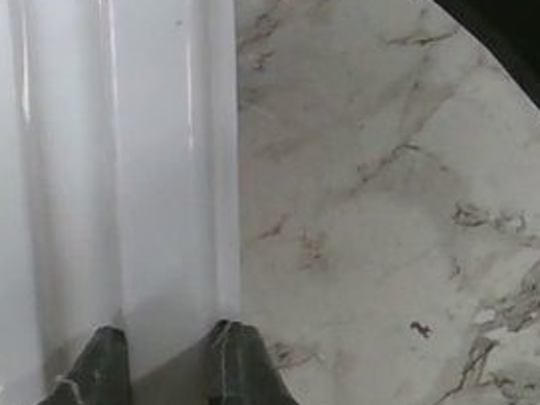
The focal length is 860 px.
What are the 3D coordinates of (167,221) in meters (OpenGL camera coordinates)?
(-0.016, -0.003, -0.131)

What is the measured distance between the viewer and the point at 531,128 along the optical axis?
0.33 metres

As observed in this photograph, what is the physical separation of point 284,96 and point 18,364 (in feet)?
0.61

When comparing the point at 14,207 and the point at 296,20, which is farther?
the point at 296,20

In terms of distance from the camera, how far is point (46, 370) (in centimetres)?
14.9

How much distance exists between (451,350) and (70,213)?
23.4 cm

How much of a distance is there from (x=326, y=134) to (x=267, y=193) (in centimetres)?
3.1

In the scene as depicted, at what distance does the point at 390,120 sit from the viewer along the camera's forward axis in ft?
1.06

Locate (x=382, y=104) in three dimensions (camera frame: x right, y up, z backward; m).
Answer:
(0.040, 0.036, -0.320)

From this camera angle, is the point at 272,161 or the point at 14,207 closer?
the point at 14,207

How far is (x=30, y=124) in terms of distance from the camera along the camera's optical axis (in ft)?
0.45

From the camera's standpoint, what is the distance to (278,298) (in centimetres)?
32.6

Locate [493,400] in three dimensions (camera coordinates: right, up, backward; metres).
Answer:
(0.089, -0.080, -0.348)

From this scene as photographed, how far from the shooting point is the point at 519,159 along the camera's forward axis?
0.33 m

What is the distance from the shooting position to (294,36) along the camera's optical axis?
0.31 m

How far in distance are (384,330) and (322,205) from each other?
5.6cm

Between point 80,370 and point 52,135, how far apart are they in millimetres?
40

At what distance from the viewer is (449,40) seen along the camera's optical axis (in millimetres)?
321

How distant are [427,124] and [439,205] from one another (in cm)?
3.1

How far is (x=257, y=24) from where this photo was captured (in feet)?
1.01
